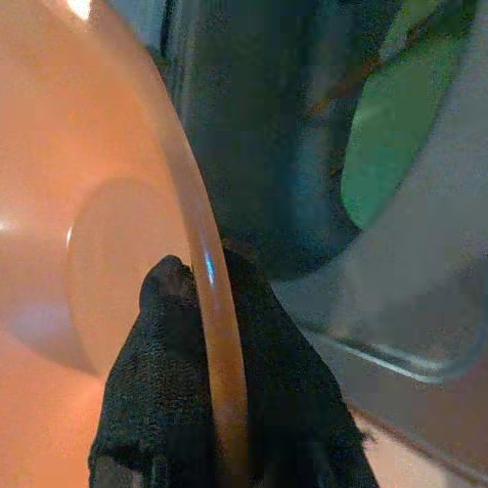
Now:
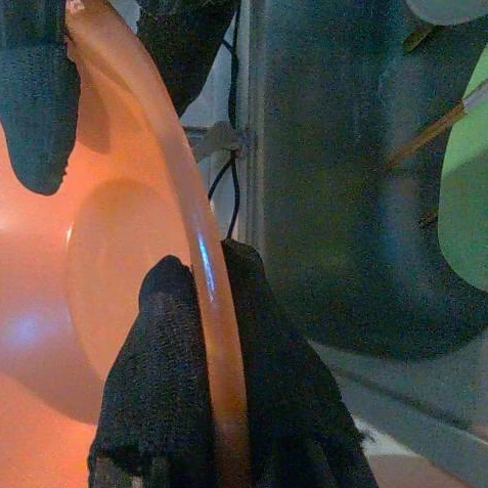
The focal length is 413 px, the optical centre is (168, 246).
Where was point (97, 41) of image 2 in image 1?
moved
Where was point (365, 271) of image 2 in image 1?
[274, 214]
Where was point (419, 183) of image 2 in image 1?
[333, 133]
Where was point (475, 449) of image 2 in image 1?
[334, 352]
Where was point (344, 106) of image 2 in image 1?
[273, 49]
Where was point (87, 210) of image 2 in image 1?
moved
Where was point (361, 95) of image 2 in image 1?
[291, 39]
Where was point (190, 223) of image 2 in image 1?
moved
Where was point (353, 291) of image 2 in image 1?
[261, 231]
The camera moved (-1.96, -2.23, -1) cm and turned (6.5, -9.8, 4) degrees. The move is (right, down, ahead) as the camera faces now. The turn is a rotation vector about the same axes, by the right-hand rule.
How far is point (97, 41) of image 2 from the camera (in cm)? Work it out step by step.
Same point in image 1: it moved, so can't triangulate
Depth by eye ≈ 8.4 cm
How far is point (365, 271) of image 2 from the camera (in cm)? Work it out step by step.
Same point in image 1: (274, 214)
Lens distortion: small
Without the rotation = (274, 214) rotated by (-6.5, 9.8, -4) degrees = (352, 250)
Disparity in y = 250 − 271 = -21 px
Pixels from centre = 250 − 246 = 4 px
Depth = (focal length × move down − pixels from centre × move ahead) ÷ disparity = (413 × (-2.23) − 4 × (-1)) ÷ (-21) = (-920.99 − (-4)) ÷ (-21) = -916.99 ÷ (-21) = 43.7 cm
